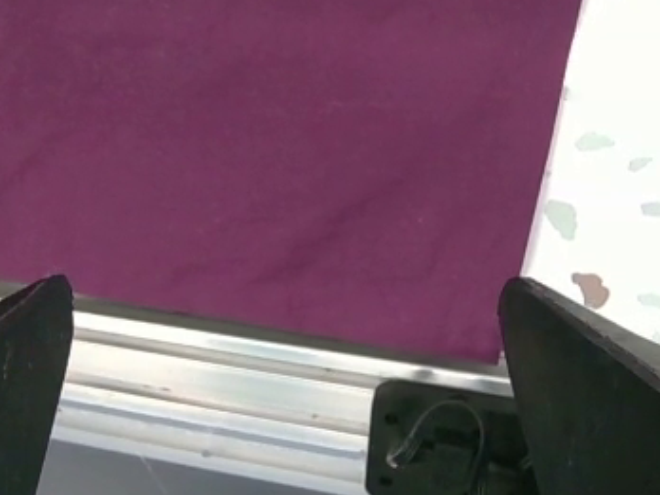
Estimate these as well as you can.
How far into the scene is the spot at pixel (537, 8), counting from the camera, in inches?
Around 10.4 in.

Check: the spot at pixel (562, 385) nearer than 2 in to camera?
No.

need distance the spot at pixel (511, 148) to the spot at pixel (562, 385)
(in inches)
About 7.3 in.

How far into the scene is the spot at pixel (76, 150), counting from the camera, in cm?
About 32.5 cm.

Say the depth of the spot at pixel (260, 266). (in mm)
About 337 mm.

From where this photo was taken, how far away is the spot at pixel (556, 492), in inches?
Around 4.8 in.

